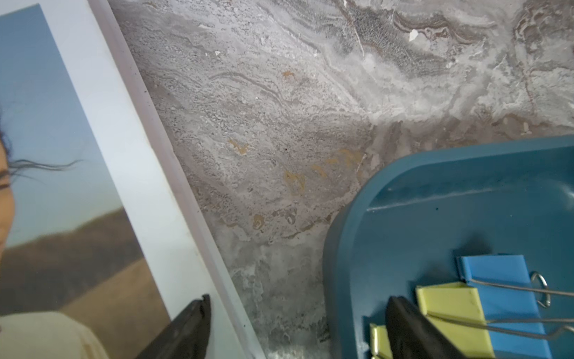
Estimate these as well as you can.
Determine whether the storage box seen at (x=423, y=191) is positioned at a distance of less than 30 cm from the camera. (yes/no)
yes
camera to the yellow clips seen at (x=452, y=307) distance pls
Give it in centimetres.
It's 13.1 cm away.
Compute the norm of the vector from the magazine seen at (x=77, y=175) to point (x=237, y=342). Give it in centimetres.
roughly 9.1 cm
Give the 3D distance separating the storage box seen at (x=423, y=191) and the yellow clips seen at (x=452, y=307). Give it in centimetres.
About 6.5 cm, straight-line.
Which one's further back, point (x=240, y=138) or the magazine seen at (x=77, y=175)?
The farther one is point (x=240, y=138).
